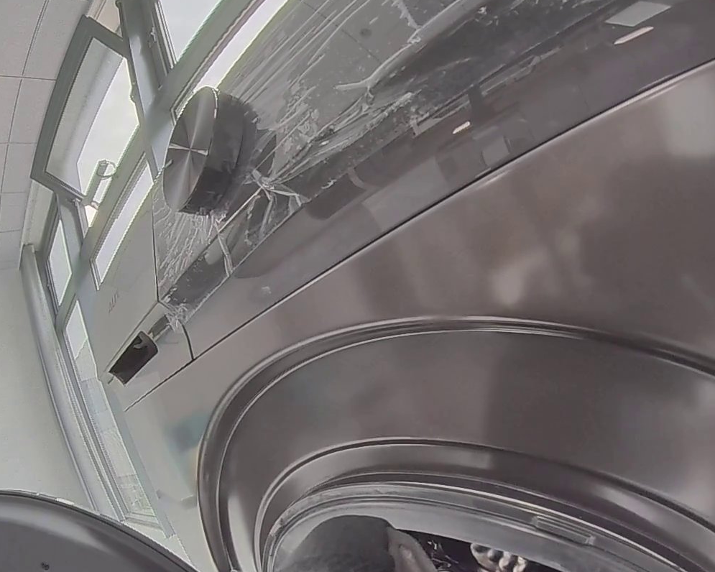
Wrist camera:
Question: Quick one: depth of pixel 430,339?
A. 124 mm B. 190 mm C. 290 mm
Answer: A.

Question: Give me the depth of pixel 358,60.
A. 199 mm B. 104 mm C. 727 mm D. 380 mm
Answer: B.

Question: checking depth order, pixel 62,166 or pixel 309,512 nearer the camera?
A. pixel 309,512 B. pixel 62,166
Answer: A.

